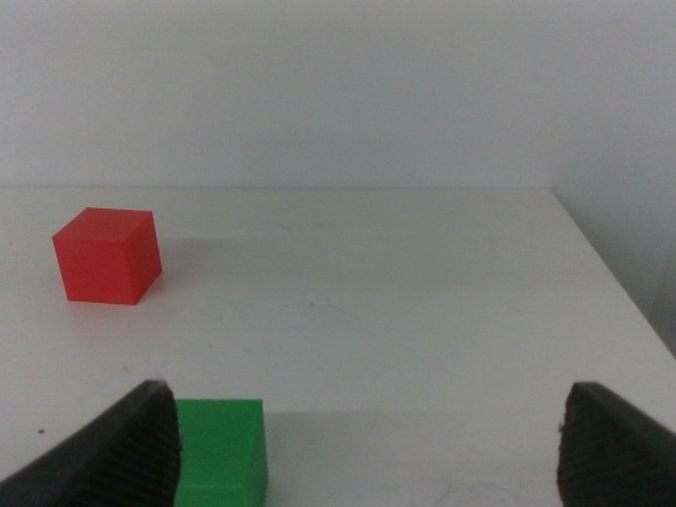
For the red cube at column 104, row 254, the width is 7.3 centimetres.
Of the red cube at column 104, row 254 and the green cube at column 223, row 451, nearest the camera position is the green cube.
